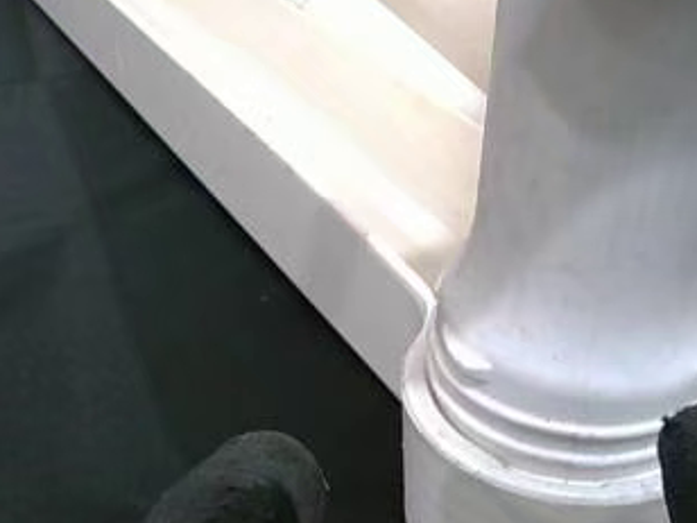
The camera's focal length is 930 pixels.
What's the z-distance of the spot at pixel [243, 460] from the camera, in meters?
It's about 0.088 meters away.
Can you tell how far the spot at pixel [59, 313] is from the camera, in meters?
Close to 0.256 meters.
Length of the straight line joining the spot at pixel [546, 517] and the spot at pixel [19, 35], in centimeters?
Close to 35.3 centimeters.
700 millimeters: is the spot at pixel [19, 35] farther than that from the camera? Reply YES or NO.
NO
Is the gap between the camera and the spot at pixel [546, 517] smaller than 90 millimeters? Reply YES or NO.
NO
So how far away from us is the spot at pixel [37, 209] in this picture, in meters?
0.301 meters from the camera.
